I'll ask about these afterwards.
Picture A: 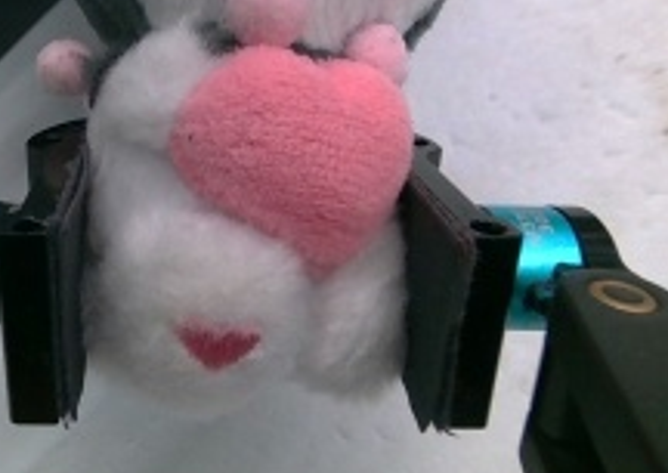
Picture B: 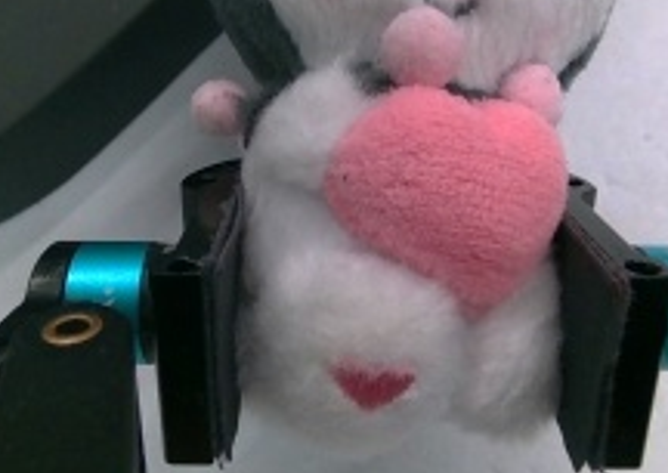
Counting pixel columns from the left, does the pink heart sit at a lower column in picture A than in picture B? yes
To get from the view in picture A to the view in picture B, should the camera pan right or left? left
